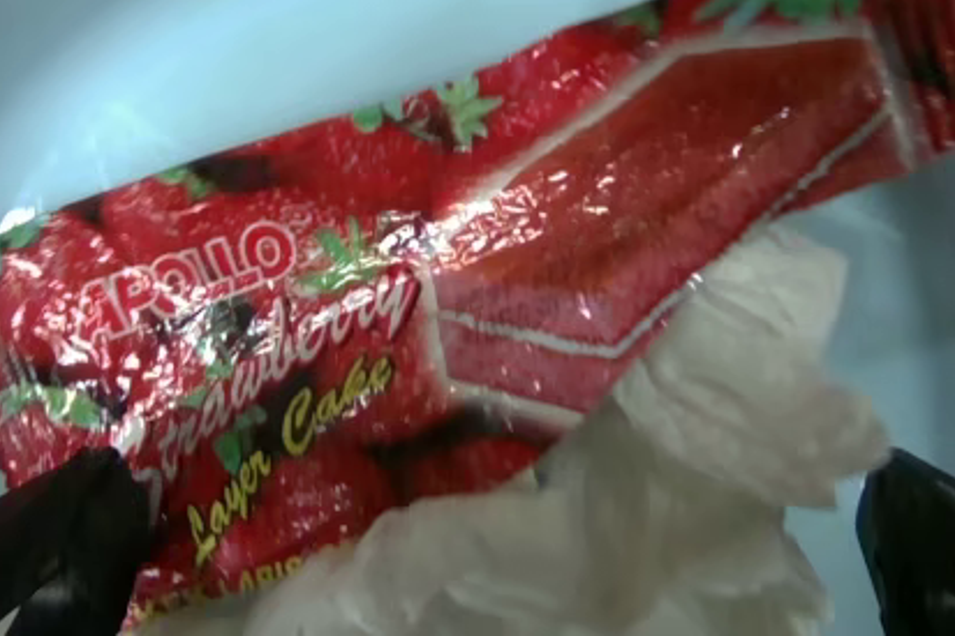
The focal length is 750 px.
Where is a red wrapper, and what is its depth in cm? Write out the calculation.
Location: (329, 315)
Opposite edges: (445, 84), (576, 418)
Apparent size = √((576 − 445)² + (418 − 84)²) = 359 px
Actual size ≈ 4.5 cm
Distance from the camera = focal length × actual size ÷ apparent size = 750 × 4.5 ÷ 359 = 9.4 cm
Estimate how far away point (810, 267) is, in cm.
9.9
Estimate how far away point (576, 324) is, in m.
0.09
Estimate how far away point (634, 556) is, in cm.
9.2
